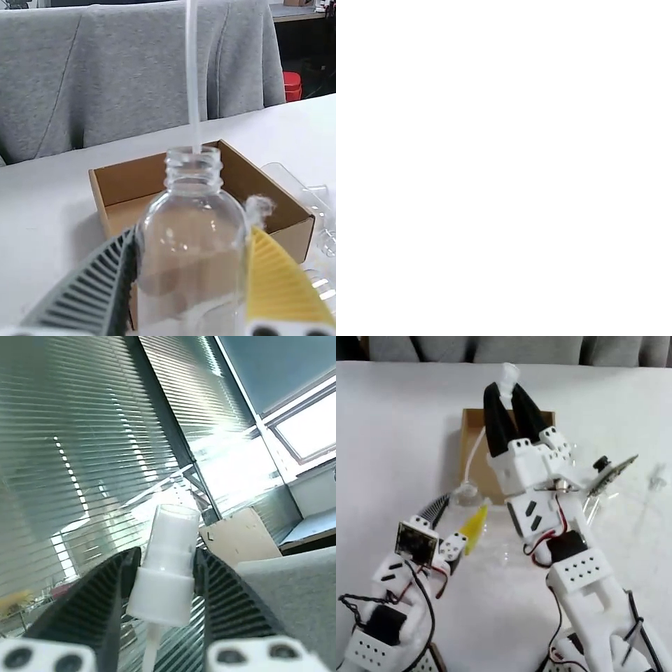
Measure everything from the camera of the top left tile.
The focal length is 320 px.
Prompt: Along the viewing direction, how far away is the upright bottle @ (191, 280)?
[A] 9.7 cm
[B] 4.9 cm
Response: A

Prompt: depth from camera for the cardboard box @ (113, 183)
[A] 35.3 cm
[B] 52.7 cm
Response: A

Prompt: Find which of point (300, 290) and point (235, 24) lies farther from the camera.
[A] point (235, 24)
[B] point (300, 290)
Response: A

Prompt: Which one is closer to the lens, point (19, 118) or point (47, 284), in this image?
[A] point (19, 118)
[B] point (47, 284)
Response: B

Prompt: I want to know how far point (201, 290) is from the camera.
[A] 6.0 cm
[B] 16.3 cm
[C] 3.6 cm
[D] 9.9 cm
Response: D

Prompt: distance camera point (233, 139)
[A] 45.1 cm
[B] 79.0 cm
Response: A

